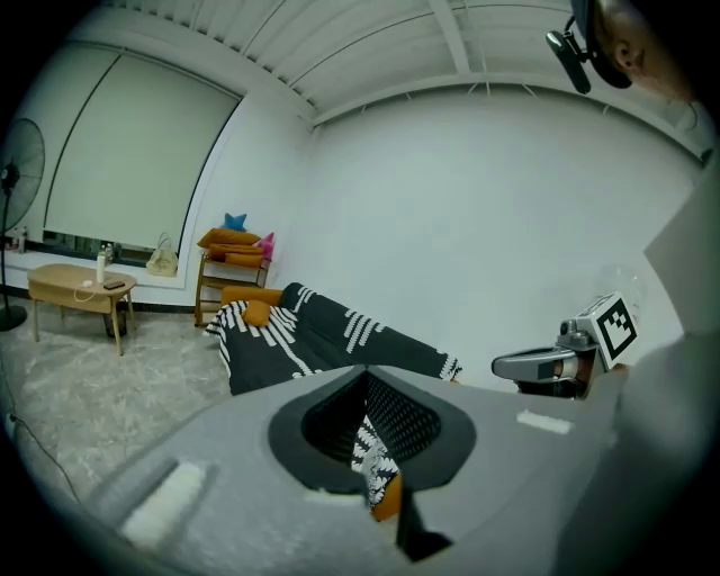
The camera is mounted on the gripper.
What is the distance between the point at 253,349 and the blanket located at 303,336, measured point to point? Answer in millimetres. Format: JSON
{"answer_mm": 377}
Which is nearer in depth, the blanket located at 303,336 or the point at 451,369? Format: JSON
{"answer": "point at 451,369"}
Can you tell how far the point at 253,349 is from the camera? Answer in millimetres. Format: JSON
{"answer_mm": 829}
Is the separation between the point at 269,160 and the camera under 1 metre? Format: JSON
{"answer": false}
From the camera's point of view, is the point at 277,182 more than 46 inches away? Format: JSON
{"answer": true}
